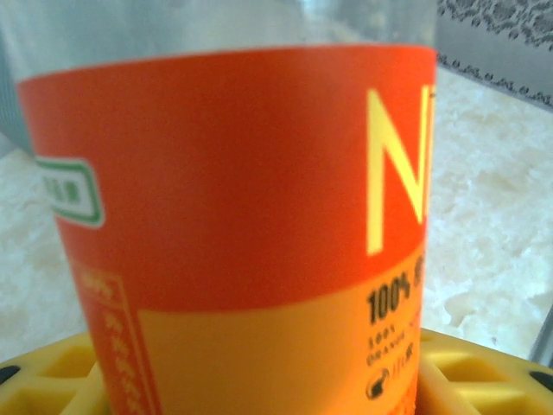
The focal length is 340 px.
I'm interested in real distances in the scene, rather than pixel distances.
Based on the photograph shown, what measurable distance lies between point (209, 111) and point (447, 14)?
685 millimetres

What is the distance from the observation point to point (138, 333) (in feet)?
0.161

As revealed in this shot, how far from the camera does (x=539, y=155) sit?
459mm

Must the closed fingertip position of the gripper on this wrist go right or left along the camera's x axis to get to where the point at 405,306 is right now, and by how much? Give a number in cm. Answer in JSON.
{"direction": "right", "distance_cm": 2.2}

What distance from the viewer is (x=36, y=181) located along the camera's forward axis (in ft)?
1.620

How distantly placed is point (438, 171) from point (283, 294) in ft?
1.551

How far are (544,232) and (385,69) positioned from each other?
0.477 m

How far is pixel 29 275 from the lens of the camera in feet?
1.372

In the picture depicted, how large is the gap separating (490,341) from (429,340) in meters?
0.345

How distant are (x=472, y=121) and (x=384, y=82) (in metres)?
0.545

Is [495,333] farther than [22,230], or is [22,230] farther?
[22,230]

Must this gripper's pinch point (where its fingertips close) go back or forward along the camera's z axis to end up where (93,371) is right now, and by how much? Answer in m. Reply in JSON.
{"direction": "back", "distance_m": 0.031}

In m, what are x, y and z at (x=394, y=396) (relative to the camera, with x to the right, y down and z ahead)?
(0.021, 0.032, 0.058)

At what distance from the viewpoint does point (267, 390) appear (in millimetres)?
48

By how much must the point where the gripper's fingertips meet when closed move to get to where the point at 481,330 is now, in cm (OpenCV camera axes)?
(22.0, 9.2, 25.8)

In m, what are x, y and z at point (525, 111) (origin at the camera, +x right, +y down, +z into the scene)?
(0.379, -0.146, 0.500)

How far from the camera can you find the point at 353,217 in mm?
47

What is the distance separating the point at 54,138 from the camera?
47mm

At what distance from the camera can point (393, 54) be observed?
0.046 meters

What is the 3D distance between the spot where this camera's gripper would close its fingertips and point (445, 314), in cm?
33.7

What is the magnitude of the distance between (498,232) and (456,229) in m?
0.048

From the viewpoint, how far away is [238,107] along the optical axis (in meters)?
0.041

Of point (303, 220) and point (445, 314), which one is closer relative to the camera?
point (303, 220)

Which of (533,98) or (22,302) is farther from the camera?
(533,98)

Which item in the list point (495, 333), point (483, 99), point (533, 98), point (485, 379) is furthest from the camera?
point (533, 98)

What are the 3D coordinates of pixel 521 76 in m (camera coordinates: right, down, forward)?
(0.416, -0.222, 0.558)

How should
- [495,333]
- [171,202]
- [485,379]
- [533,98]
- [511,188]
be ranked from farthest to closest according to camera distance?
[533,98] → [511,188] → [495,333] → [485,379] → [171,202]
